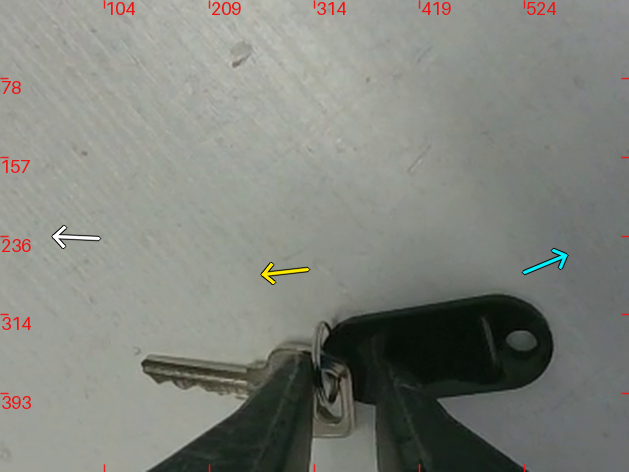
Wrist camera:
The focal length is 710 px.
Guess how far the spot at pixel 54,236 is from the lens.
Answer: 16 centimeters
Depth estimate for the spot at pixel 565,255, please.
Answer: 13 centimeters
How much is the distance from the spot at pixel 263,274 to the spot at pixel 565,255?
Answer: 6 centimeters
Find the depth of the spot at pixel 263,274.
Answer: 15 centimeters
